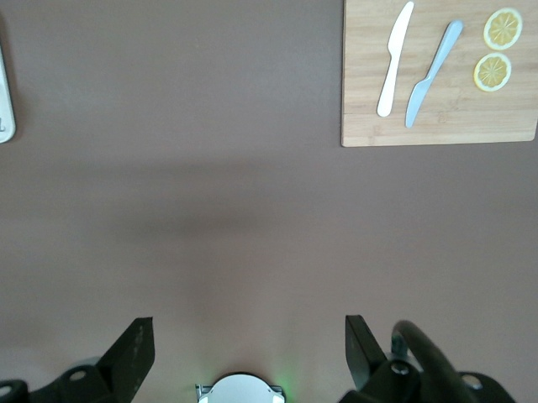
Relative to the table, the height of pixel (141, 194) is 0.00 metres.
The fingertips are 0.44 metres off the table.
